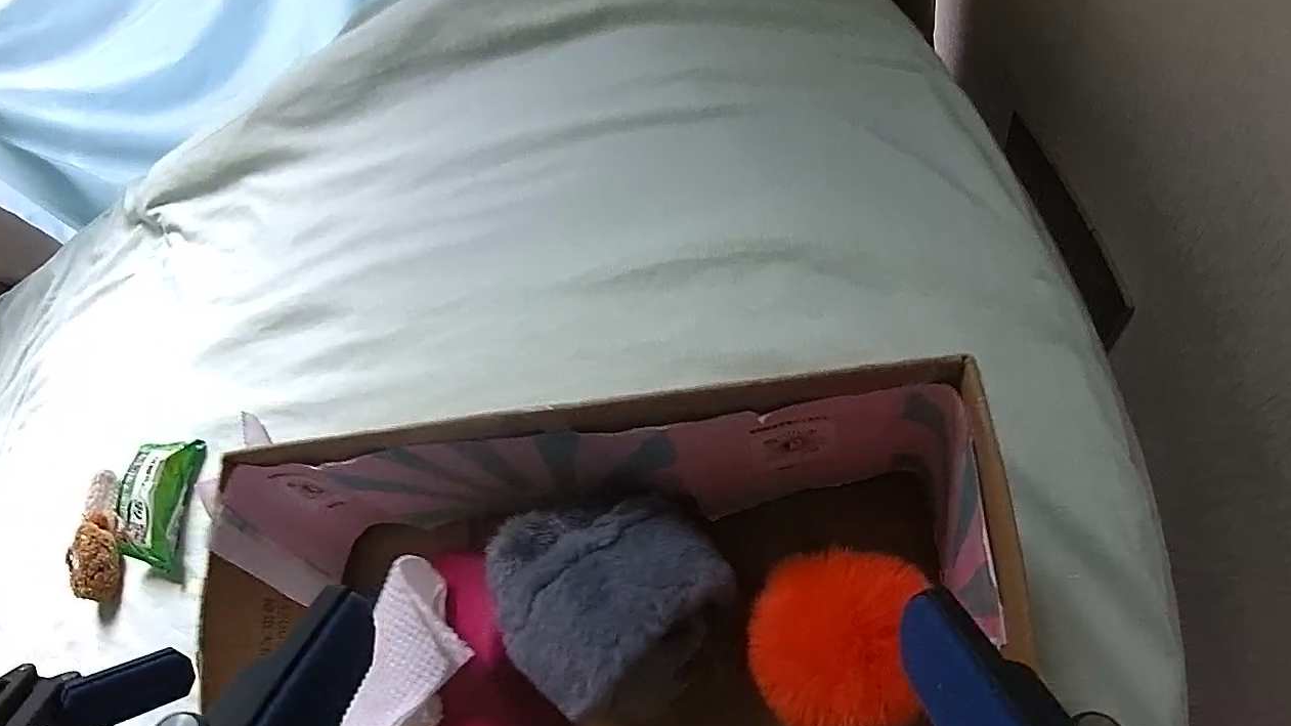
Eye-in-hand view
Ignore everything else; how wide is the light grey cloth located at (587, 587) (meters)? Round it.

0.08 meters

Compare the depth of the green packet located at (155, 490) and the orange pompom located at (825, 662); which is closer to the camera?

the orange pompom

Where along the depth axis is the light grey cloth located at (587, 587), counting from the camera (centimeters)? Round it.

20 centimeters

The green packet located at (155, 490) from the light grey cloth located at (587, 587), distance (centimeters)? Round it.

37 centimeters

